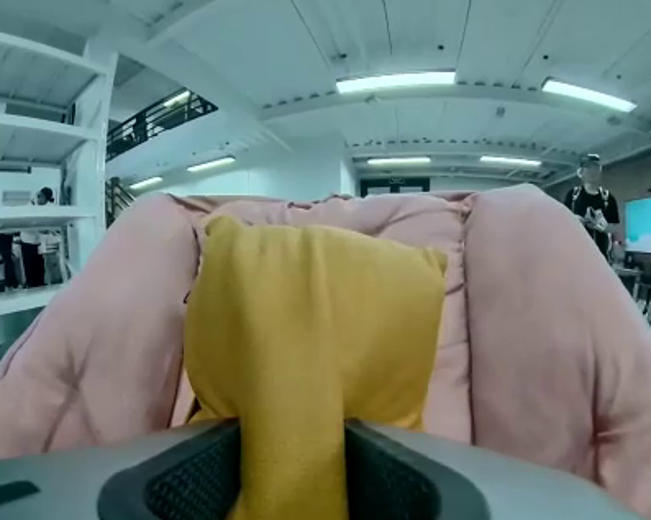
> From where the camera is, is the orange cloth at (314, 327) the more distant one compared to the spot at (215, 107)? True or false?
false
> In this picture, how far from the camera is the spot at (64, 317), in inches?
6.9 inches
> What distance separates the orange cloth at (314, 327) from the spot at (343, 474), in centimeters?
7.0 centimeters
